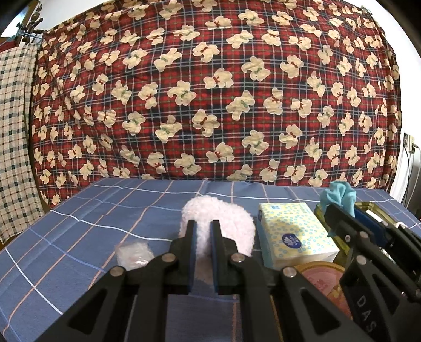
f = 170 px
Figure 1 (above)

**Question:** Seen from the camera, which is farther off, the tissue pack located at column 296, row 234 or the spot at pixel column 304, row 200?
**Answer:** spot at pixel column 304, row 200

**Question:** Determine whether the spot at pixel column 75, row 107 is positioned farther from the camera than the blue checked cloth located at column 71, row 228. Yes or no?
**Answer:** yes

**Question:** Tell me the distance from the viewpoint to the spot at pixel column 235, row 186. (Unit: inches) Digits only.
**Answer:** 17.9

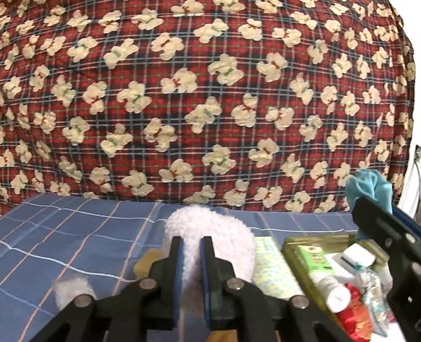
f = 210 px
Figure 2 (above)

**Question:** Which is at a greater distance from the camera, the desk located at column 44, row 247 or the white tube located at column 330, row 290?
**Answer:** desk

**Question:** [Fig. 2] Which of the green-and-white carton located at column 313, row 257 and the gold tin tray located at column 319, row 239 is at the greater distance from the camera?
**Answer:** gold tin tray

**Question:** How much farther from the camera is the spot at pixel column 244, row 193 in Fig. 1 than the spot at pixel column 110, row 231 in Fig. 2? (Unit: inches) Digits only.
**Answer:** 2.8

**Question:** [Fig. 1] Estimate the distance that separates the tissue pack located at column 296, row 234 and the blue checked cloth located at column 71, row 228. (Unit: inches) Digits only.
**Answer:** 15.2

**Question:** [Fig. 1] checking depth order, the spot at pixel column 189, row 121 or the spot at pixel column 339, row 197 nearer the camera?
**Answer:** spot at pixel column 339, row 197

